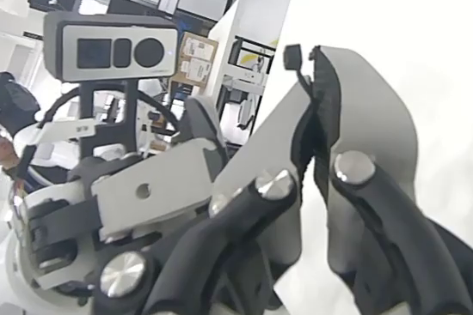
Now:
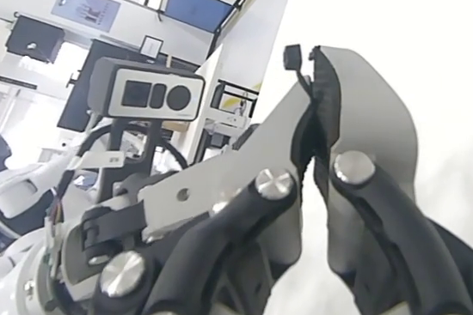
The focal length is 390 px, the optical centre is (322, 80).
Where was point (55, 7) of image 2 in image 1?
out of view
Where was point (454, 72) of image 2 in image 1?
out of view
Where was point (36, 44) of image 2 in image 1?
out of view
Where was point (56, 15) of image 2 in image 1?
out of view
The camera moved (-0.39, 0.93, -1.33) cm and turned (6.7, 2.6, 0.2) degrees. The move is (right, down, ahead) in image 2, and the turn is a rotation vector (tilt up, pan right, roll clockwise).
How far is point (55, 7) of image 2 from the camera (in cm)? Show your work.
In image 1: out of view, so can't triangulate
Estimated depth ≈ 466.2 cm
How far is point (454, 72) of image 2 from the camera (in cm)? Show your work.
In image 1: out of view, so can't triangulate
Estimated depth ≈ 27.5 cm
